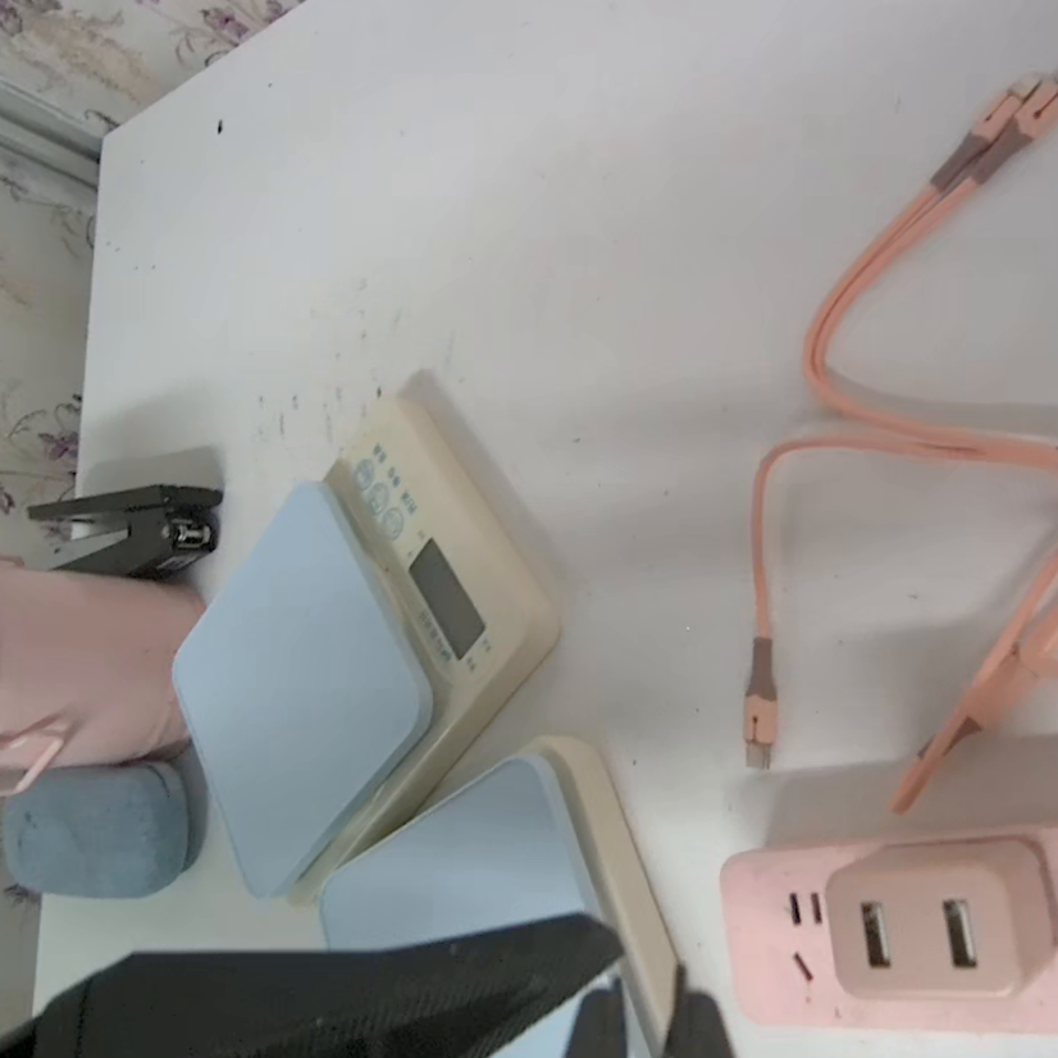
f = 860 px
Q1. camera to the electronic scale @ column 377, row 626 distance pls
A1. Depth: 33.9 cm.

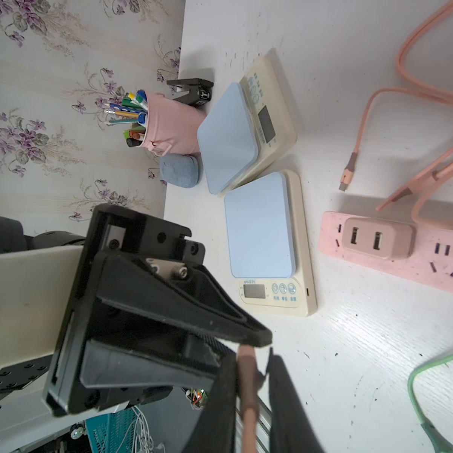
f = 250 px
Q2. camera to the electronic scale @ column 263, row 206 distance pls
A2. Depth: 33.3 cm.

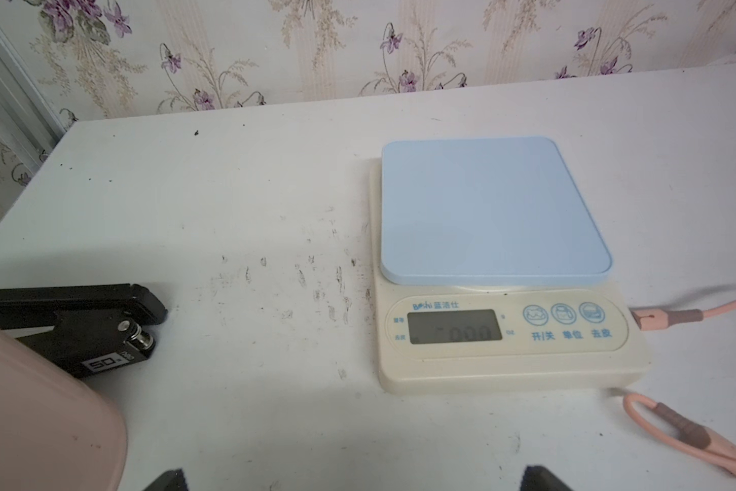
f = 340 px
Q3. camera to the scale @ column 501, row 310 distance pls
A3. Depth: 17.9 cm.

